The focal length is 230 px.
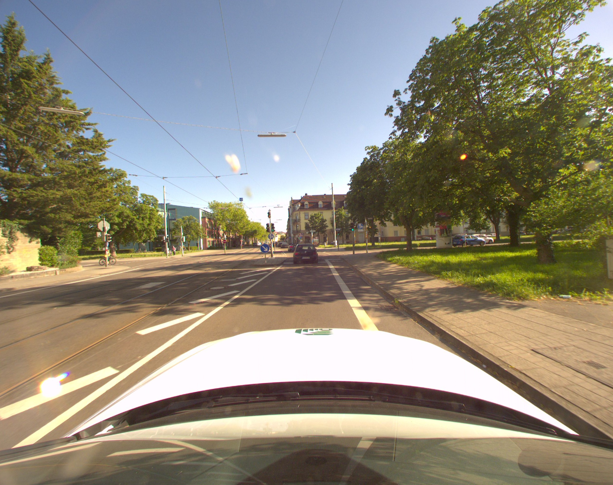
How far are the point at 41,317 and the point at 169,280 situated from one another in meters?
4.84

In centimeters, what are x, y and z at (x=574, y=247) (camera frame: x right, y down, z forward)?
(688, 17, 600)

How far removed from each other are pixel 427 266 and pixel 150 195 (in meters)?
41.8

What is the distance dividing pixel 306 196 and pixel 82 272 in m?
65.7

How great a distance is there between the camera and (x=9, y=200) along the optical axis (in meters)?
17.1

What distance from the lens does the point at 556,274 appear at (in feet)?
22.2

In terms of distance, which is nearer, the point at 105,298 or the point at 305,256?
the point at 105,298

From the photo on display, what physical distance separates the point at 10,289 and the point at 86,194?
28.5ft

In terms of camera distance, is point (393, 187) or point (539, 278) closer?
point (539, 278)

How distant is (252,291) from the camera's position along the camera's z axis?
276 inches

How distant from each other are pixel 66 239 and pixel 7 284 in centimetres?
836

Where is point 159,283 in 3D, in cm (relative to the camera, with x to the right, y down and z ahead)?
(-625, 170, 945)

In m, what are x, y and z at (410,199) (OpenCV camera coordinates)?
(4.78, -1.95, 10.95)

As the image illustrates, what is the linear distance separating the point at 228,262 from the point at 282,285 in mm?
11309

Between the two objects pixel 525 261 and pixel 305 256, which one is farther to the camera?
pixel 305 256

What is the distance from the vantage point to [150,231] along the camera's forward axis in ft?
118

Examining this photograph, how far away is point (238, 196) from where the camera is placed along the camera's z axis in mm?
21197

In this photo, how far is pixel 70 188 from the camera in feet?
61.9

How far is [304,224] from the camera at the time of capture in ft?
243

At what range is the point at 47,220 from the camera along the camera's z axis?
1787 centimetres

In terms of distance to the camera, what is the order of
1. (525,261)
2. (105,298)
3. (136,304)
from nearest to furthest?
(136,304), (105,298), (525,261)

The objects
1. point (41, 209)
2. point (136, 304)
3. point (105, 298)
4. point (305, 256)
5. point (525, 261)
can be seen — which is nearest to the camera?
point (136, 304)

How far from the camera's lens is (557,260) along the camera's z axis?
902cm
